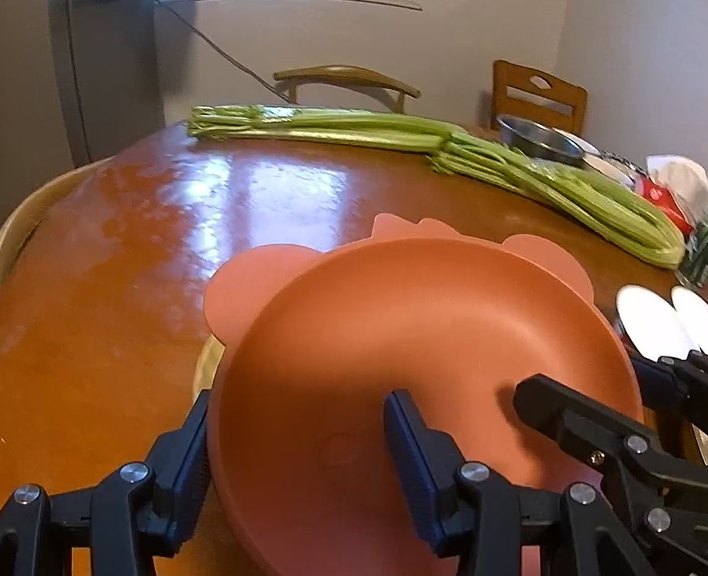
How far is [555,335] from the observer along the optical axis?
5.65 inches

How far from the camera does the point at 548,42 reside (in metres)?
1.169

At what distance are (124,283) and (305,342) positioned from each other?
0.220 meters

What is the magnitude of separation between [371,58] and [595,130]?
0.853 metres

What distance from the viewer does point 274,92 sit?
1219mm

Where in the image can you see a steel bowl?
[536,138]

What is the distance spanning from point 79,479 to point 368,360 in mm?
177

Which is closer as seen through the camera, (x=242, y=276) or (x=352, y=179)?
(x=242, y=276)

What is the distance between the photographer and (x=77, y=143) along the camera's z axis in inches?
24.85

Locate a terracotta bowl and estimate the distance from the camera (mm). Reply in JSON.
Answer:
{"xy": [406, 326], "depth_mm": 146}

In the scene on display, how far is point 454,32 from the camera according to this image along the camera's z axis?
114.0 cm

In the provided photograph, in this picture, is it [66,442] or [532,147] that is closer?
[66,442]

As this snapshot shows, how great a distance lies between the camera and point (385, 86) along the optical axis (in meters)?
1.178

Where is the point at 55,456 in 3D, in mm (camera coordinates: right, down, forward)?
(-172, 99, 156)

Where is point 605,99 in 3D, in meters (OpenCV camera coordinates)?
(0.917, -0.664, 1.018)

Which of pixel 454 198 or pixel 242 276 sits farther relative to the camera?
pixel 454 198

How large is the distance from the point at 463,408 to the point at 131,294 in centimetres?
25.2

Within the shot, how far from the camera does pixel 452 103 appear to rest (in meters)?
1.324

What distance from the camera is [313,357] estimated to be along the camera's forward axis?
0.424ft
